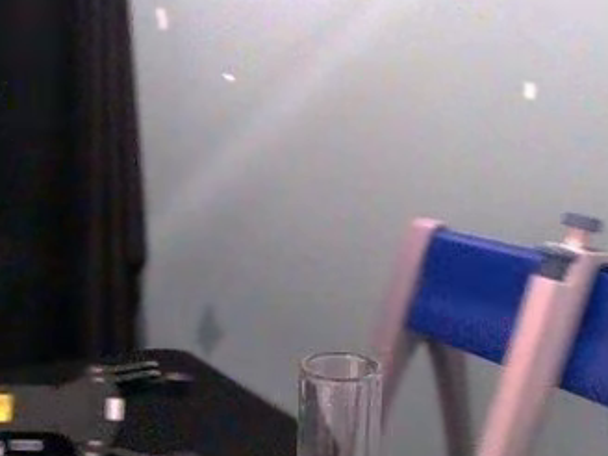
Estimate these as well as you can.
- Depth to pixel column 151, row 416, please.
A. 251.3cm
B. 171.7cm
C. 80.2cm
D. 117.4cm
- C.
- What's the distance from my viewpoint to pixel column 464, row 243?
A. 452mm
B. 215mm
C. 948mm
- A.
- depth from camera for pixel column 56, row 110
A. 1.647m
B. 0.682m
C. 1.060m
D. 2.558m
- C.
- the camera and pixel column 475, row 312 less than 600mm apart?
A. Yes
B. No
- A.
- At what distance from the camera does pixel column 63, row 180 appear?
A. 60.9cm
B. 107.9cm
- B.
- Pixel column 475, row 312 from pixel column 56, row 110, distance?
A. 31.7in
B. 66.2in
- A.
